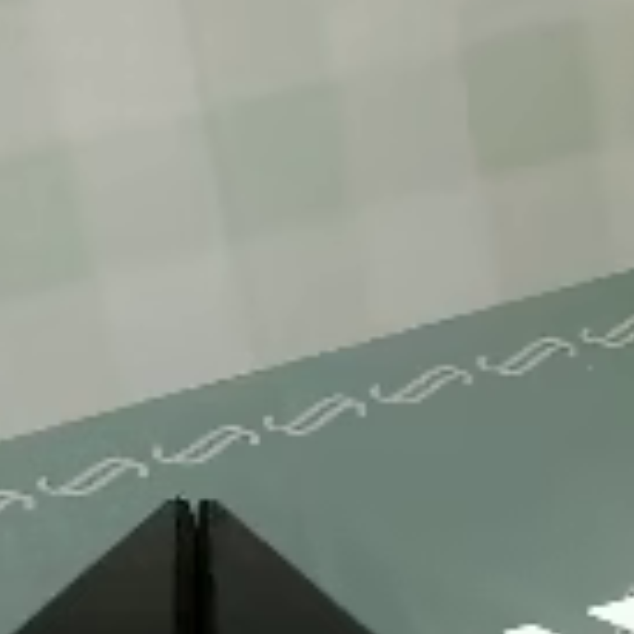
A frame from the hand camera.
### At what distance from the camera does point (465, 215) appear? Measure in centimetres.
About 34.6 centimetres.

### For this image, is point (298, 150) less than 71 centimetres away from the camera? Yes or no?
Yes

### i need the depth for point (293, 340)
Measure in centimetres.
The depth is 33.8 centimetres.

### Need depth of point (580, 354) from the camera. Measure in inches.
Approximately 14.4 inches.

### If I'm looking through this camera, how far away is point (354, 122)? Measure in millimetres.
About 331 millimetres from the camera.

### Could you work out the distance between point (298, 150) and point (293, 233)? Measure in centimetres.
Around 2.4 centimetres.

